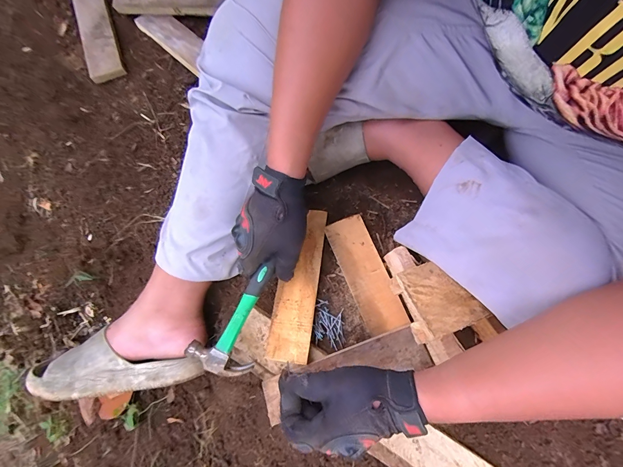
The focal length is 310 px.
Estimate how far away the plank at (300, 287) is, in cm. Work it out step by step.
Endpoints: (311, 210), (289, 363)
Real span ≈ 24.4 cm
Span in pixels = √((311 − 289)² + (363 − 210)²) = 155 px
Distance = focal length × real span / span in pixels = 310 × 24.4 / 155 = 48.8 cm
